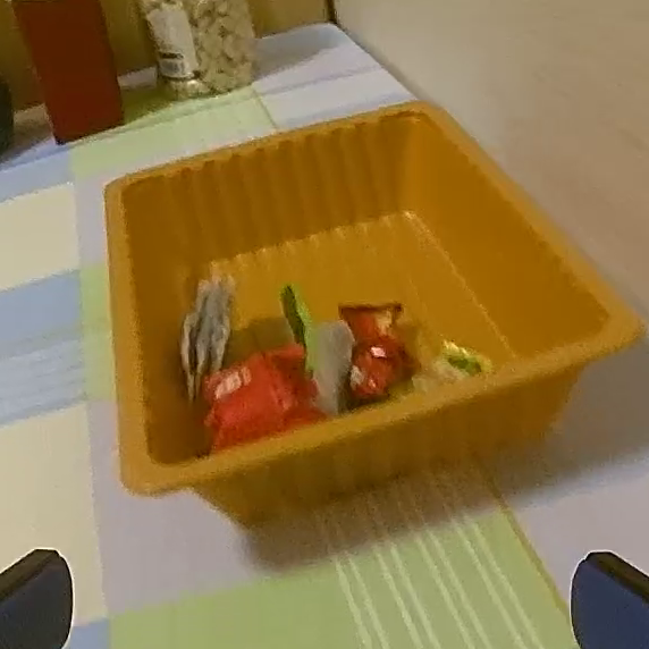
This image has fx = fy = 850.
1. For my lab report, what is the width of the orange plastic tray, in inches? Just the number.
8.4
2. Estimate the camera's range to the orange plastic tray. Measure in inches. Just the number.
21.4
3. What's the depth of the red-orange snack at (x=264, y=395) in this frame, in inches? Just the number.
13.4
